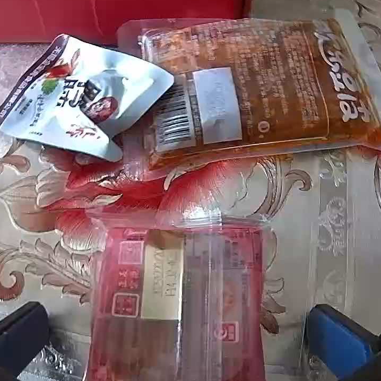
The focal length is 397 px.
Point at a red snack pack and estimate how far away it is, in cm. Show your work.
Location: (180, 321)
Endpoints: (91, 317), (260, 317)
Apparent span = 260 - 91 = 169 px
Actual span ≈ 5.5 cm
Depth = focal length · actual span / apparent span = 397 · 5.5 / 169 = 12.9 cm
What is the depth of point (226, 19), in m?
0.182
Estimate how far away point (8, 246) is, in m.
0.162
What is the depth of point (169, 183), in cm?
17.4
